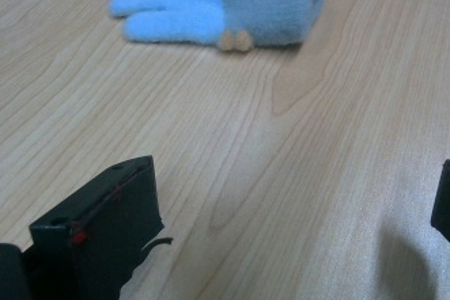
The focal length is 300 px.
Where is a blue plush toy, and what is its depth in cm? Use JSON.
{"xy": [238, 23], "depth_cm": 15.0}
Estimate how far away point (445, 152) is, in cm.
12.0
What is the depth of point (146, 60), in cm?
15.7
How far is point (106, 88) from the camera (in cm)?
14.7
